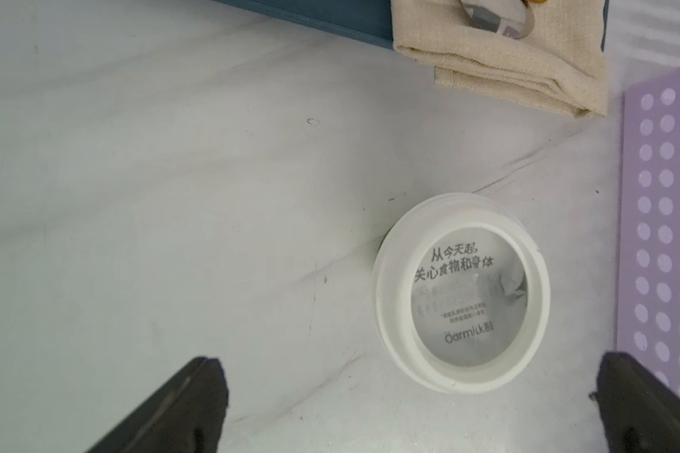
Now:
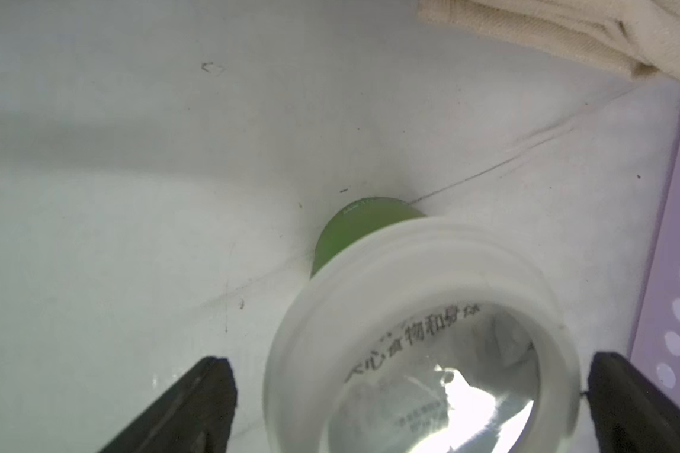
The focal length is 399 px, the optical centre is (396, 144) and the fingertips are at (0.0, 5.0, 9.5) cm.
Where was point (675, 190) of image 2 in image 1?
[625, 198]
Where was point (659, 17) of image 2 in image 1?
[580, 77]
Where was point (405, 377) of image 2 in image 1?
[447, 290]
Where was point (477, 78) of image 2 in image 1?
[474, 124]
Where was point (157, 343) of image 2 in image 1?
[270, 304]
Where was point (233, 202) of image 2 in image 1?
[322, 206]
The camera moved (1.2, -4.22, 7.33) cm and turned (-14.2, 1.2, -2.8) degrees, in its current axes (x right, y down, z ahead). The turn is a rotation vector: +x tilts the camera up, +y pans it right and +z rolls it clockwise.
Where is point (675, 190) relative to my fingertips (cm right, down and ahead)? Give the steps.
Match in image 1: (625, 198)
Lens distortion: small
Corrected for the turn = (625, 198) rotated by (14.2, -1.2, 2.8) degrees = (612, 109)
Shift in y = 109 − 190 = -81 px
Pixels from centre = 109 − 144 = -35 px
Depth = (focal length × move down − pixels from centre × move ahead) ÷ shift = (399 × (-4.22) − (-35) × 7.33) ÷ (-81) = (-1683.78 − (-256.55)) ÷ (-81) = -1427.23 ÷ (-81) = 17.6 cm
Right of the camera = (x − centre x) × depth ÷ focal length = (675 − 396) × 17.6 ÷ 399 = 12.3 cm
Down from the camera = (y − centre y) × depth ÷ focal length = (190 − 144) × 17.6 ÷ 399 = 2.0 cm
Offset = (right, down, depth) − fingertips = (12.3, 2.0, 17.6) − (0.0, 5.0, 9.5) = (12.3, -3.0, 8.1) cm
If I closed now, would that point be between the fingertips? no
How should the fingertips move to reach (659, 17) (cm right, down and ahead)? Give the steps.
Match in image 1: (580, 77)
Lens distortion: small
Corrected for the turn = (580, 77) rotated by (14.2, -1.2, 2.8) degrees = (589, -20)
Shift in x = 589 − 659 = -70 px
Pixels from centre = 589 − 396 = 193 px
Depth = (focal length × move right − pixels from centre × move ahead) ÷ shift = (399 × 1.2 − 193 × 7.33) ÷ (-70) = (478.8 − 1414.69) ÷ (-70) = -935.89 ÷ (-70) = 13.4 cm
Right of the camera ≈ 8.9 cm
Down from the camera ≈ -4.0 cm
Offset = (right, down, depth) − fingertips = (8.9, -4.0, 13.4) − (0.0, 5.0, 9.5) = (8.9, -9.0, 3.9) cm
If I closed now, would that point be between the fingertips? no
